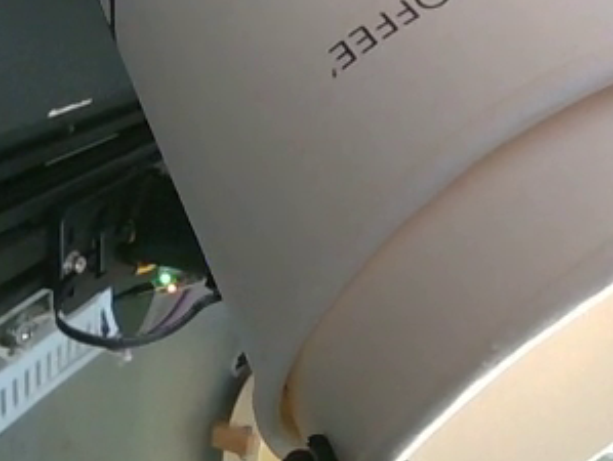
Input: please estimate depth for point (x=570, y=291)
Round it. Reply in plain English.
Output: It's 7 centimetres away.
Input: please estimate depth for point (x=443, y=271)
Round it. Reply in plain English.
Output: It's 8 centimetres away.
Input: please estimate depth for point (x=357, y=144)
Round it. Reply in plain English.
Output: It's 9 centimetres away.
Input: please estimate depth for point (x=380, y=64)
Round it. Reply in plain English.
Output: It's 9 centimetres away.
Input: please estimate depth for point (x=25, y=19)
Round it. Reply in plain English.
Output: It's 41 centimetres away.
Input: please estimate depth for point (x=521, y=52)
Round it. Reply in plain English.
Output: It's 8 centimetres away.
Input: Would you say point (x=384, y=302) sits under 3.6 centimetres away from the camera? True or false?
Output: false
